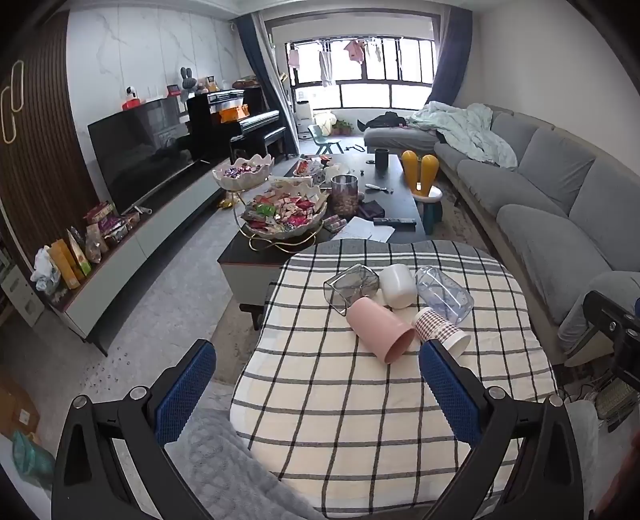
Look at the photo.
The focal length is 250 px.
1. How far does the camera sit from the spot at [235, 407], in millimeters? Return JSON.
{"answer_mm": 340}
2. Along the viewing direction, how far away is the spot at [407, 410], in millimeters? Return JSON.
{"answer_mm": 313}
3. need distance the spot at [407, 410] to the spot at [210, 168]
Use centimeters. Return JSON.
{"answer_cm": 222.4}
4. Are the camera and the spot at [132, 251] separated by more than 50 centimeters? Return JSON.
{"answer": true}
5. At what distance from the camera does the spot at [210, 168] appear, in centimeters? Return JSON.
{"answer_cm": 189.7}
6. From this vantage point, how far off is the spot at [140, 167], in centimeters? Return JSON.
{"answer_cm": 138.2}
